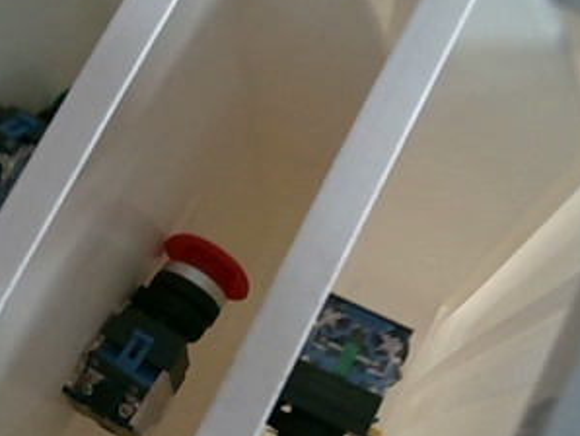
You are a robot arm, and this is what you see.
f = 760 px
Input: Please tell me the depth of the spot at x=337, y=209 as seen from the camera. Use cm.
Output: ~16.5 cm
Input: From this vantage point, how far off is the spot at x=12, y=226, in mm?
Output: ~166 mm
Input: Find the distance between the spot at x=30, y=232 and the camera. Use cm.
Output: ~16.7 cm
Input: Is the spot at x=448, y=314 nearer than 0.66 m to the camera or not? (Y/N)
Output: Y
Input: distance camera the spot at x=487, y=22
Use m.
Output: ~0.207 m
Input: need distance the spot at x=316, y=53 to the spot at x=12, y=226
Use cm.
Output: ~12.0 cm
